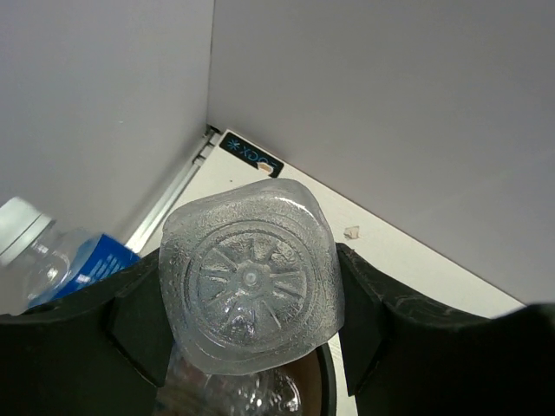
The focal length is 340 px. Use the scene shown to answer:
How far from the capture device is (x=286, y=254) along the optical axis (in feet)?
0.39

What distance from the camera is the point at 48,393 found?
0.06m

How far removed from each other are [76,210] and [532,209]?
1.687 feet

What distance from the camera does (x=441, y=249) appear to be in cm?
57.5

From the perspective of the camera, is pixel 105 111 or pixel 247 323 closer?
pixel 247 323

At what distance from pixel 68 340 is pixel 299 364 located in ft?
0.81

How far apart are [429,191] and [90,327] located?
0.48m

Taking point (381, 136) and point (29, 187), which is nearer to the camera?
point (29, 187)

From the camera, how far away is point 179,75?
39.4 cm

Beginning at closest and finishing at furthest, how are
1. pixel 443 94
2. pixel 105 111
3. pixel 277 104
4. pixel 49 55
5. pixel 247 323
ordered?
pixel 247 323
pixel 49 55
pixel 105 111
pixel 443 94
pixel 277 104

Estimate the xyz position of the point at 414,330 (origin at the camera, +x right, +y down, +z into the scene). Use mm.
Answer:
(26, 22, 61)

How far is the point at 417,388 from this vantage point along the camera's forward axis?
0.06m

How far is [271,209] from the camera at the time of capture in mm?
119

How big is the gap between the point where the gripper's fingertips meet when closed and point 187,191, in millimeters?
403

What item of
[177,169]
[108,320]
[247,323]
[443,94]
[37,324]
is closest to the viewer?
[37,324]

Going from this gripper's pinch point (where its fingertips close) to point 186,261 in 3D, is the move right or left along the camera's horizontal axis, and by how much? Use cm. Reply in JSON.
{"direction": "left", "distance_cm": 2.4}

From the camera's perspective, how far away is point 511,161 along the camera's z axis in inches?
14.30

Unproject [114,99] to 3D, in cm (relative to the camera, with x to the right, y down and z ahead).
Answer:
(-13.7, -9.8, 29.5)

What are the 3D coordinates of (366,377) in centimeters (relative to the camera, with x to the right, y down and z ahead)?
(2.6, 4.6, 9.3)

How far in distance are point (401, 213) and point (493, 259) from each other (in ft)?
0.52

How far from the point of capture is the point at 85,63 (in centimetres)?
23.9

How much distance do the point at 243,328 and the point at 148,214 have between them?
45.1 centimetres

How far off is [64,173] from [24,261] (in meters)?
0.14

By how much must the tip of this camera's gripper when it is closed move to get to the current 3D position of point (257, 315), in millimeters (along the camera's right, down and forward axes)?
(0, 20, -30)

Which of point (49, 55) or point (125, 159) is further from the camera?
point (125, 159)

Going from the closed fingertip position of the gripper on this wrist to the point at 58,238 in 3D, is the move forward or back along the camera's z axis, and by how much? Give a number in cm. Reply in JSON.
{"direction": "forward", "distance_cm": 2.7}

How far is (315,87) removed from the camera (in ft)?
1.35
